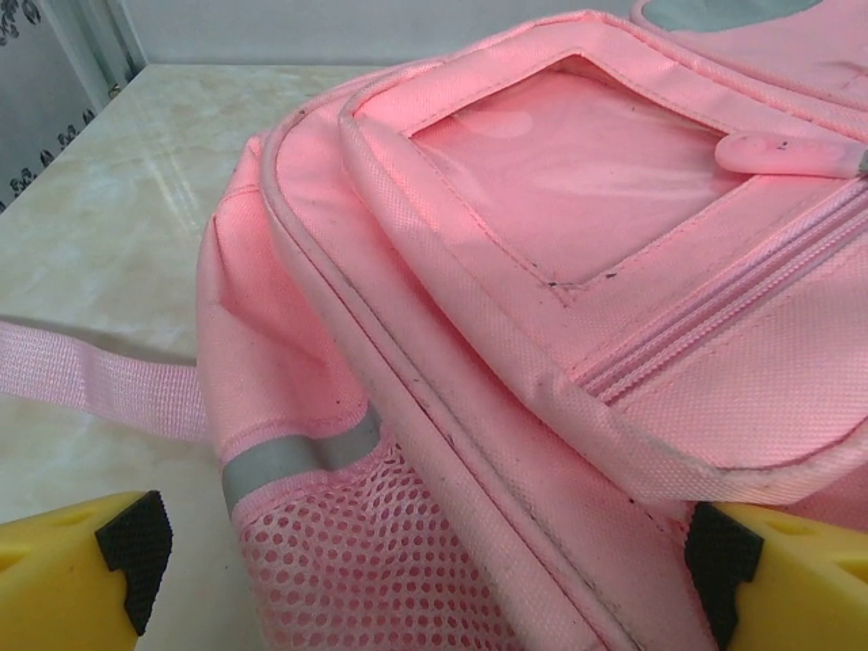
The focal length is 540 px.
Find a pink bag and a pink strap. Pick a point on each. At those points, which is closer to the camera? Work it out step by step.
Pink bag: pixel (507, 331), depth ≈ 10.2 cm
Pink strap: pixel (49, 366), depth ≈ 20.4 cm
Comparison: 10.2 < 20.4
Answer: pink bag
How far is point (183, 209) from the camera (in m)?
0.280
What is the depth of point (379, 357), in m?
0.107
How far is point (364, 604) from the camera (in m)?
0.094
